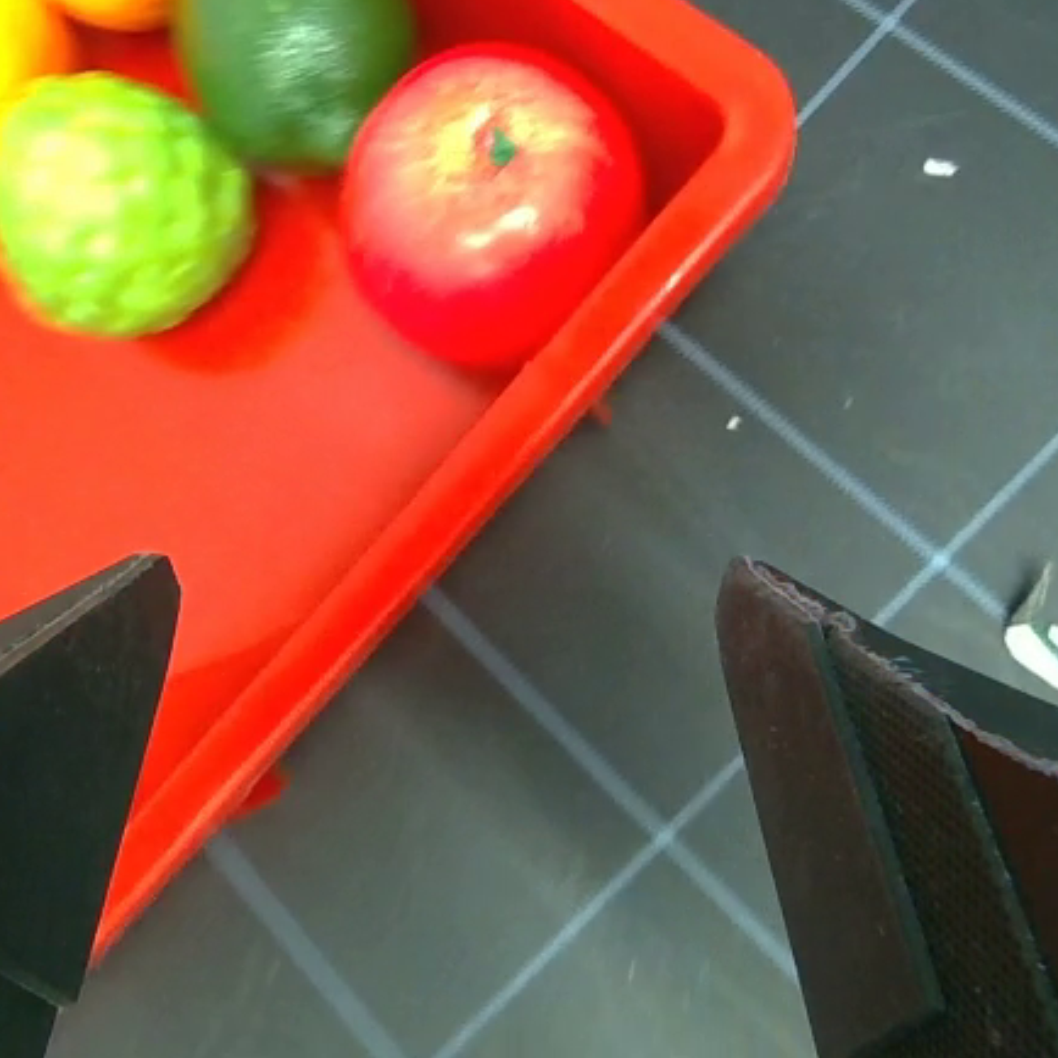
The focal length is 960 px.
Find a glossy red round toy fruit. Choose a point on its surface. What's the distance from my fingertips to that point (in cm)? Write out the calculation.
Where the fingertips would meet: at (441, 592), depth ≈ 14.9 cm
Glossy red round toy fruit: at (491, 179), depth ≈ 21.5 cm
Forward = object depth − fingertip depth = 21.5 − 14.9 = 6.6 cm
Right of the fingertips ≈ 1.0 cm
Down from the fingertips ≈ -8.5 cm
Total distance = √(forward² + right² + down²) = √(6.6² + 1.0² + (-8.5)²) = 10.8 cm
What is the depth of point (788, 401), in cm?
26.3
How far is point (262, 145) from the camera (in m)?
0.267
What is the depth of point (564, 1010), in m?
0.262
